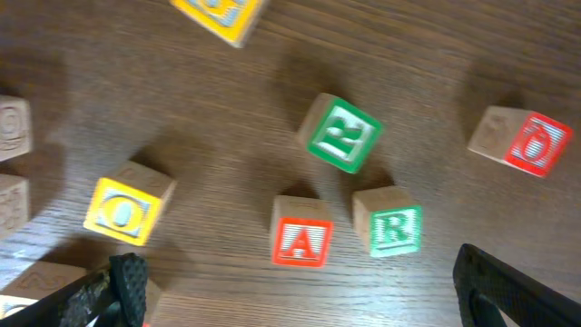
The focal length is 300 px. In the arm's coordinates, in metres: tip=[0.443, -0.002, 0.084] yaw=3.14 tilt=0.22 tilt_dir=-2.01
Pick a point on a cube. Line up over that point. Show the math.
Cube: pixel (386, 210)
Spot straight below the gripper: (276, 180)
Offset right in the picture ≈ 0.060 m
Offset up in the picture ≈ -0.010 m
Picture right, in the arm's axes = (cos(yaw), sin(yaw)) = (cos(3.14), sin(3.14)) = (-1.000, 0.002)
Picture up, in the arm's axes = (-sin(yaw), cos(yaw)) = (-0.002, -1.000)
Move = offset right × picture right + offset up × picture up = 0.060 × (-1.000, 0.002) + (-0.010) × (-0.002, -1.000) = (-0.060, 0.010) m
New position = tip + move = (0.443, -0.002) + (-0.060, 0.010) = (0.383, 0.008) m
Distance to move = √((-0.060)² + 0.010²) = 0.061 m
Lined up to begin with (within 0.02 m)? 0.061 ≥ 0.02, so no
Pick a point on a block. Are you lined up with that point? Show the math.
Block: pixel (339, 132)
Spot straight below the gripper: (276, 180)
Offset right in the picture ≈ 0.031 m
Offset up in the picture ≈ 0.035 m
Picture right, in the arm's axes = (cos(yaw), sin(yaw)) = (cos(3.14), sin(3.14)) = (-1.000, 0.002)
Picture up, in the arm's axes = (-sin(yaw), cos(yaw)) = (-0.002, -1.000)
Move = offset right × picture right + offset up × picture up = 0.031 × (-1.000, 0.002) + 0.035 × (-0.002, -1.000) = (-0.031, -0.035) m
New position = tip + move = (0.443, -0.002) + (-0.031, -0.035) = (0.412, -0.037) m
Distance to move = √((-0.031)² + (-0.035)²) = 0.047 m
Lined up (within 0.02 m)? 0.047 ≥ 0.02, so no
